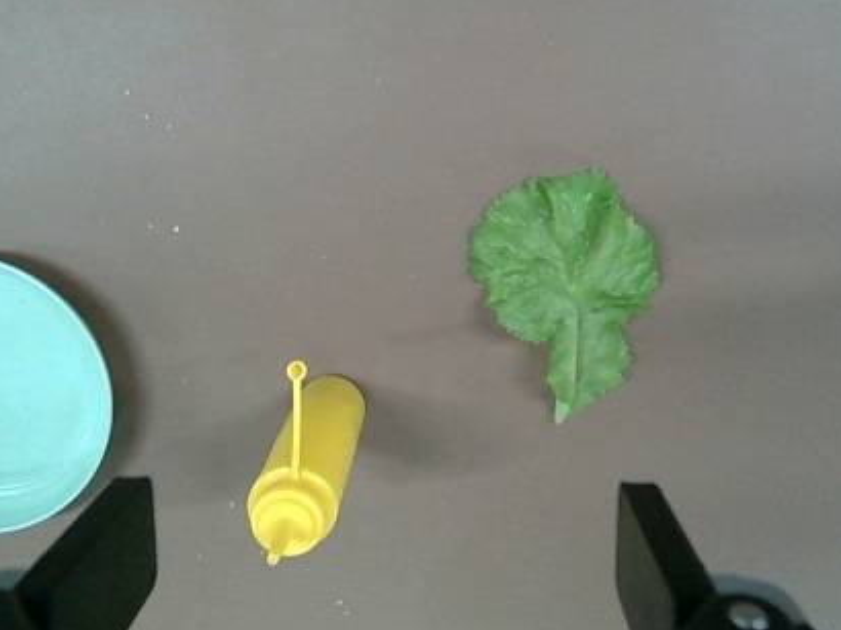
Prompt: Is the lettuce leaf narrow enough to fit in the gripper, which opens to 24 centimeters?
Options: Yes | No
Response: Yes

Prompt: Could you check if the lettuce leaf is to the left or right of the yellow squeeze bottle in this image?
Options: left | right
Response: right

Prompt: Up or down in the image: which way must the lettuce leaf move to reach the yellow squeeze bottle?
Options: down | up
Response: down

